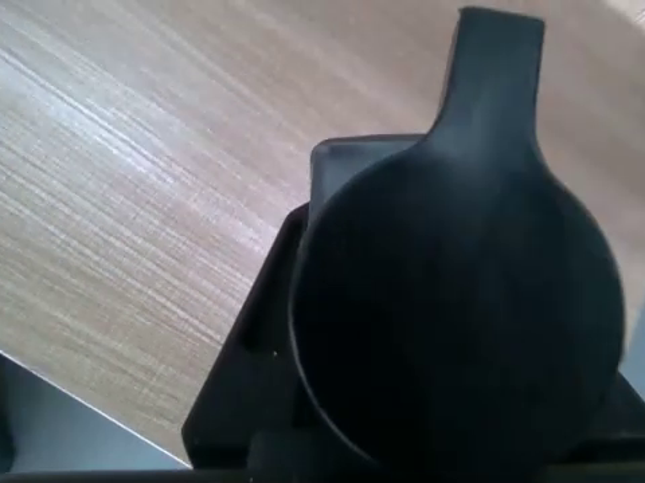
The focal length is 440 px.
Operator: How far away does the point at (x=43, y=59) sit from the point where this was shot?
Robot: approximately 26 centimetres
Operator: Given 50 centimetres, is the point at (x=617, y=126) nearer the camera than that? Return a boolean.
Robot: true
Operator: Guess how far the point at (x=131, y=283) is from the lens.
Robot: approximately 25 centimetres
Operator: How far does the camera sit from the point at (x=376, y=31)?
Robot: approximately 29 centimetres
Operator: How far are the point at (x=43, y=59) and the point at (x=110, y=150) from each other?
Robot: approximately 6 centimetres
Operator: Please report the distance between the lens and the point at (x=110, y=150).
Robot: approximately 26 centimetres
